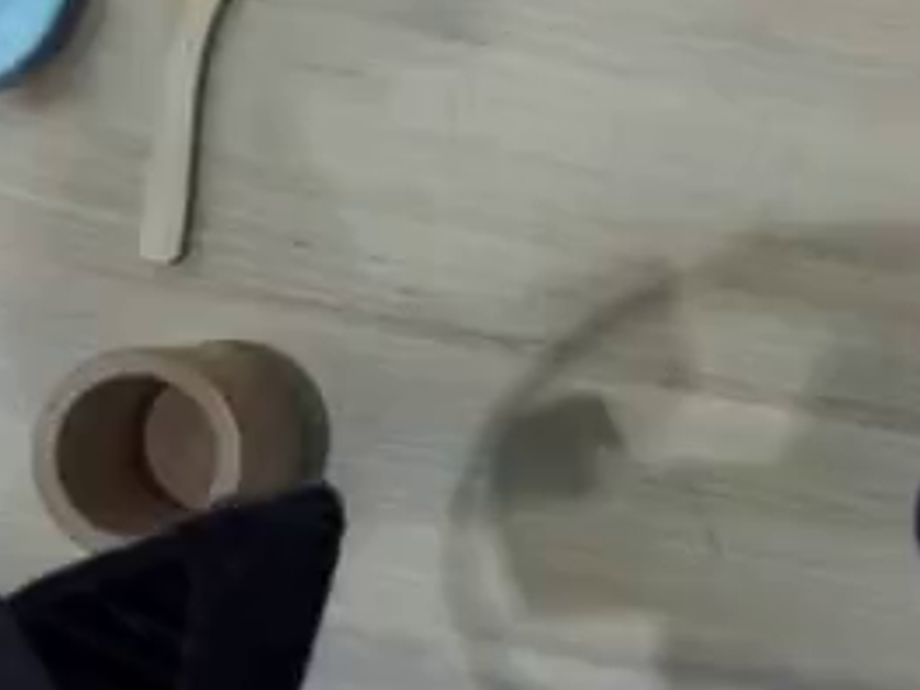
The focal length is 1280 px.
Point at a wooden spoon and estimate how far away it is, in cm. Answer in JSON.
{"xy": [183, 68], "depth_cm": 38.7}
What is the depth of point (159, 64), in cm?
39.1
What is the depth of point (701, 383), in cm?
39.1
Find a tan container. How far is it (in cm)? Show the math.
Position in the image: (176, 439)
Opposite edges: (36, 473), (313, 384)
Size in the image = sqrt((313 - 36)**2 + (473 - 384)**2) = 291 px
Actual size ~ 8.3 cm
Distance = focal length * actual size / size in the image = 1280 * 8.3 / 291 = 36.5 cm
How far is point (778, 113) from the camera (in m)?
0.384
